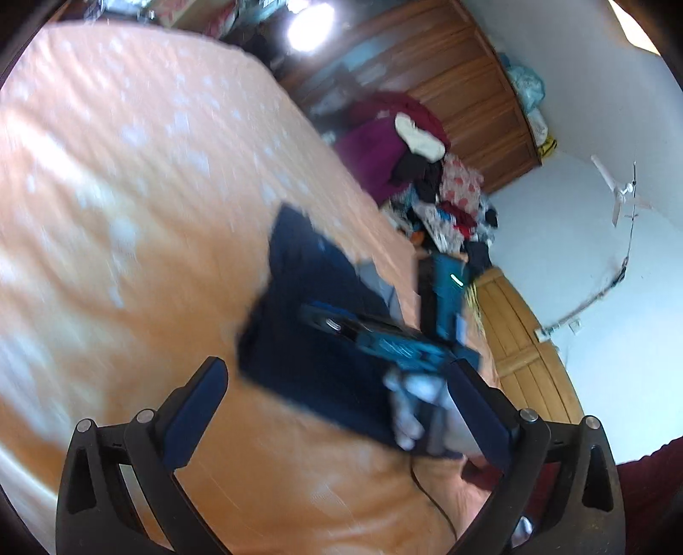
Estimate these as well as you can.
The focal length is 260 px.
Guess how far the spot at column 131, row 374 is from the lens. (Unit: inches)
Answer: It's 3.8 inches away.
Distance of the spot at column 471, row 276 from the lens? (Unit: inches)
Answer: It's about 67.7 inches away.
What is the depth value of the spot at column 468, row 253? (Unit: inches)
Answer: 67.2 inches or so.
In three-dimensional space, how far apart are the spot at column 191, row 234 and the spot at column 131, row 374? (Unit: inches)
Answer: It comes to 5.0 inches.
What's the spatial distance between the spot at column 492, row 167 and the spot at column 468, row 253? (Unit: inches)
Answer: Around 44.7 inches, point to point.
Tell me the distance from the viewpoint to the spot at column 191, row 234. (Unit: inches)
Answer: About 7.4 inches.
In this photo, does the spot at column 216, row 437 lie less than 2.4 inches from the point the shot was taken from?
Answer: No
